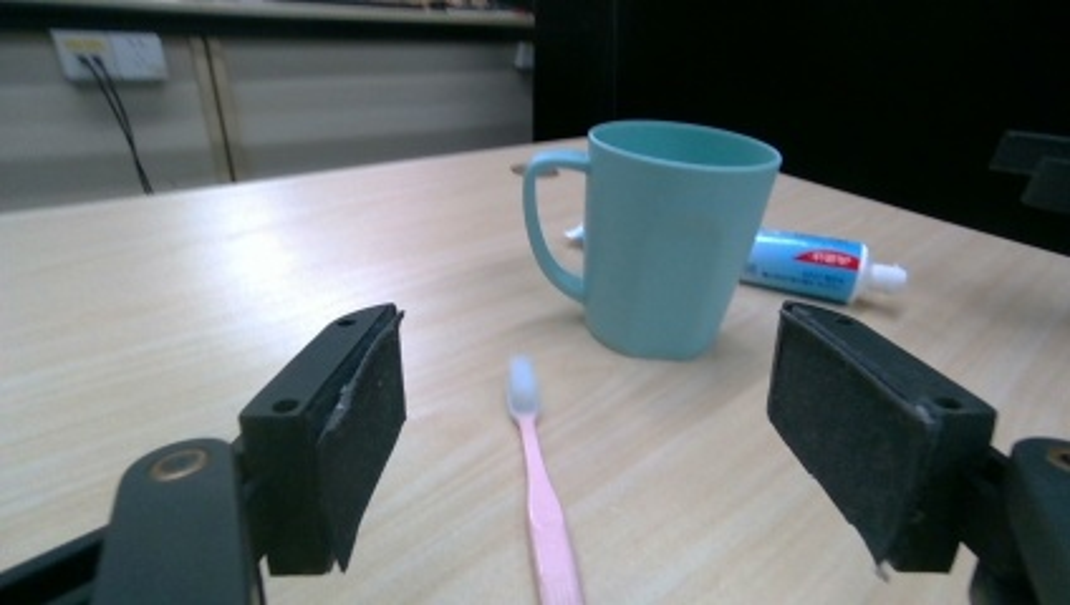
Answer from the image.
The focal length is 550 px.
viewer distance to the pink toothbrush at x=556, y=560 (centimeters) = 17.0
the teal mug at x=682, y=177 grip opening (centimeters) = 10.7
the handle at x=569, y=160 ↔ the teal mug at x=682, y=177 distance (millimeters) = 58
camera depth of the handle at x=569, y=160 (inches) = 10.0
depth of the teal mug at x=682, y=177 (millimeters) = 219
